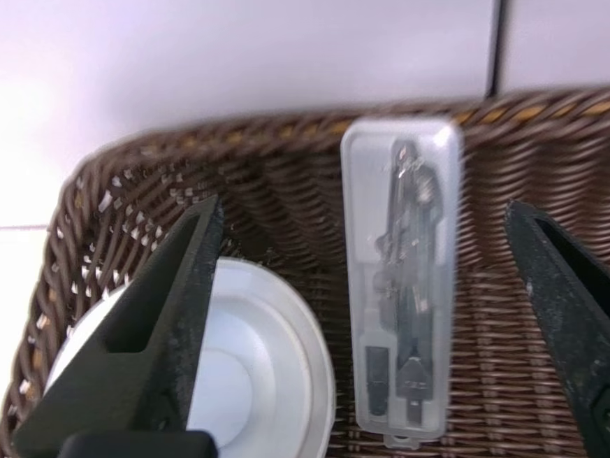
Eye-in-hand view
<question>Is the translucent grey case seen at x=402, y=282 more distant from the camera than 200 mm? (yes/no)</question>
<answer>no</answer>
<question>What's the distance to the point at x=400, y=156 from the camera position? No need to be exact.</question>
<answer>It's about 13 cm away.</answer>
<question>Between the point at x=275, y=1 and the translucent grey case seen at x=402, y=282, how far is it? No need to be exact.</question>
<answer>I'd say 9 cm.</answer>
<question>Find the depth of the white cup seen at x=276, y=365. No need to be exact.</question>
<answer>Somewhere near 19 cm.</answer>
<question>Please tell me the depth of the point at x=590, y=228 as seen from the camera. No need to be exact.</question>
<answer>About 19 cm from the camera.</answer>
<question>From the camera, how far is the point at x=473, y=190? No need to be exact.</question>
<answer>Estimated at 17 cm.</answer>
